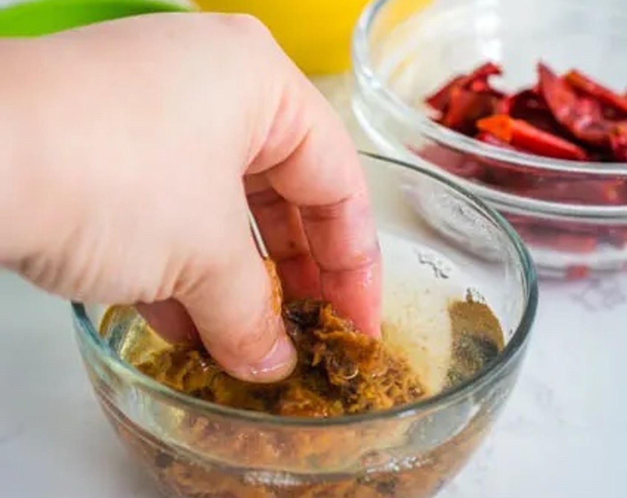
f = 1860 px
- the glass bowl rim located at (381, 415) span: 13.0 cm
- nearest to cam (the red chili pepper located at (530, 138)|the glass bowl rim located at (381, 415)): the glass bowl rim
